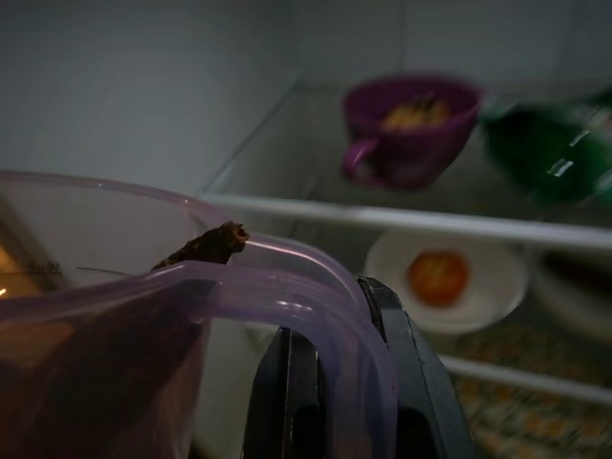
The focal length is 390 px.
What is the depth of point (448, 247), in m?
0.406
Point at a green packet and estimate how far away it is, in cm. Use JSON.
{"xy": [555, 143], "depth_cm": 25.5}
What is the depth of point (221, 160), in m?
0.369
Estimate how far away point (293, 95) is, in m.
0.499
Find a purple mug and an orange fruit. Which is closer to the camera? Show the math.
Purple mug: at (411, 129), depth ≈ 25.4 cm
Orange fruit: at (440, 276), depth ≈ 38.9 cm
Depths: 25.4 < 38.9
Answer: purple mug
